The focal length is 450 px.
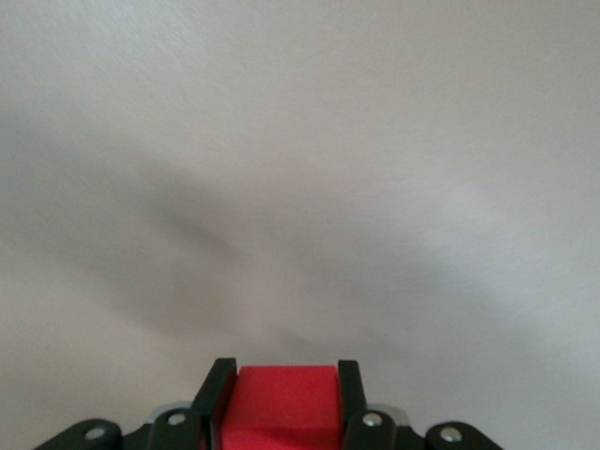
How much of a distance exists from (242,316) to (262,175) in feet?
0.231

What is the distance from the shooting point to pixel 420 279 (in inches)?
8.90

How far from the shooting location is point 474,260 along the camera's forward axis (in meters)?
0.227

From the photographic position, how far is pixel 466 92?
0.205 m

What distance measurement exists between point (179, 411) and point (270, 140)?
12.1 centimetres

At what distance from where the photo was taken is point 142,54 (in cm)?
18.6

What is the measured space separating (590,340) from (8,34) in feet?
1.067

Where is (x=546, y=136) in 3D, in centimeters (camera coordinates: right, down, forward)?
(12.2, -4.4, 21.5)

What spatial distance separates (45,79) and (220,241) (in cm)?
9.8

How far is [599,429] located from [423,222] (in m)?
0.188

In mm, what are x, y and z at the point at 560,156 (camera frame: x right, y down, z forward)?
(131, -35, 219)

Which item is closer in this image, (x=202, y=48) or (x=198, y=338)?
(x=202, y=48)

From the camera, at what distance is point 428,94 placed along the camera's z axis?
0.668 feet

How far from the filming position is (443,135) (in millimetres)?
209

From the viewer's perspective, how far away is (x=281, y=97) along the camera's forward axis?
19.6 centimetres

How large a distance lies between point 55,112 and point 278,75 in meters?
0.095

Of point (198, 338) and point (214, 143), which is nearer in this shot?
point (214, 143)

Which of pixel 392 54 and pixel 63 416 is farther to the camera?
pixel 63 416

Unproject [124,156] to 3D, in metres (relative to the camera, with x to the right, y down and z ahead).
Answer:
(-0.076, -0.030, 0.195)

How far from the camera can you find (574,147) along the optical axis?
0.219 m

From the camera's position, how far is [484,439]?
0.105m
